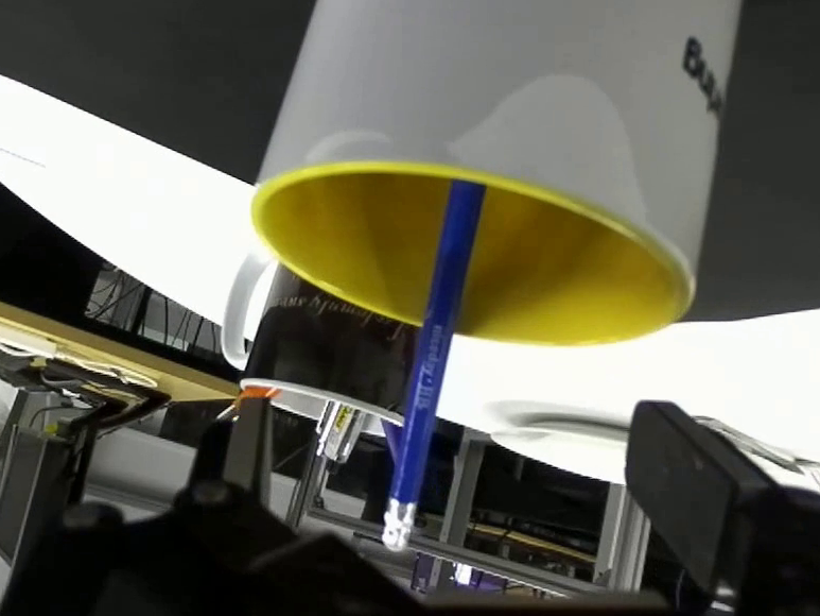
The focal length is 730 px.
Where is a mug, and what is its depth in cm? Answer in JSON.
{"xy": [517, 75], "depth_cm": 10.4}
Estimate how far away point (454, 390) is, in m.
0.722
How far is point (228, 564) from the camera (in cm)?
9.8
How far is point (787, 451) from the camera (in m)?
0.590
